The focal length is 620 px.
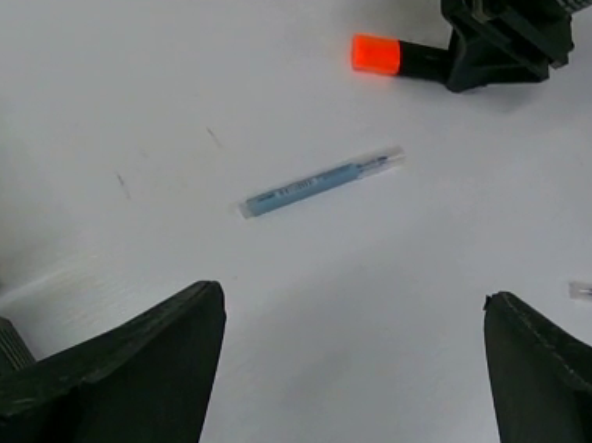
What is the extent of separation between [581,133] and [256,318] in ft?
0.967

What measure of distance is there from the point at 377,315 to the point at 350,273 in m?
0.032

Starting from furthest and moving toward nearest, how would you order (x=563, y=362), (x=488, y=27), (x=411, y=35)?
(x=411, y=35) → (x=488, y=27) → (x=563, y=362)

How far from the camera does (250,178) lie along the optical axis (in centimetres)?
40.5

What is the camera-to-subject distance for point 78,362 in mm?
98

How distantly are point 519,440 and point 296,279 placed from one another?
0.289 metres

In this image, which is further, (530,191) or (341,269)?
(530,191)

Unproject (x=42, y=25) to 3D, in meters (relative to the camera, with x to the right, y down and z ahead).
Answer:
(-0.158, -0.123, 0.409)

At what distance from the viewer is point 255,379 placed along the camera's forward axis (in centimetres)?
37.0

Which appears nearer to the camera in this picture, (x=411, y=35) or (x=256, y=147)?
(x=256, y=147)

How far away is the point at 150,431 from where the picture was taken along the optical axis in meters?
0.107

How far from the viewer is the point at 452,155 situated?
43.7cm

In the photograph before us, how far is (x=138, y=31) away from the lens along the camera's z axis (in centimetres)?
41.9

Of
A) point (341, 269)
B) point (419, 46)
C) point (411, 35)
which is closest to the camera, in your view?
point (341, 269)

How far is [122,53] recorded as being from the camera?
0.413 metres

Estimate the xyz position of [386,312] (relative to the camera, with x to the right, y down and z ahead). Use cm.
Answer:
(5.9, 6.0, 39.6)

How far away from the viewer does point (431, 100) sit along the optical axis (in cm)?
44.7

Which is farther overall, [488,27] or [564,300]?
[564,300]

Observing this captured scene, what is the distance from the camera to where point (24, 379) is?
0.094 m

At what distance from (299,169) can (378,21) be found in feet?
0.452

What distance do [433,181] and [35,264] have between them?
0.844 feet

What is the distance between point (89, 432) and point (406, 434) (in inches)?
12.73

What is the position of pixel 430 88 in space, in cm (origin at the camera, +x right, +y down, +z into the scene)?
(10.0, -9.9, 44.9)
